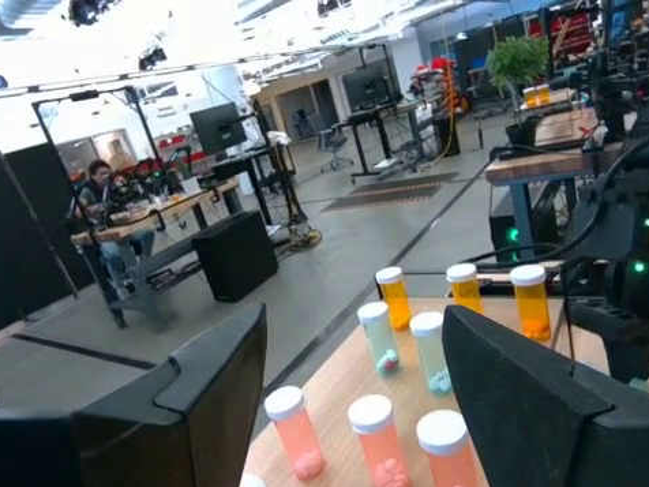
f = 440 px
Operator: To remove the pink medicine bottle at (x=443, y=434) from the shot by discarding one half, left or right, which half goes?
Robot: Right.
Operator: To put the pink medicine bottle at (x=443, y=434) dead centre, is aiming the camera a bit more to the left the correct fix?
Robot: No.
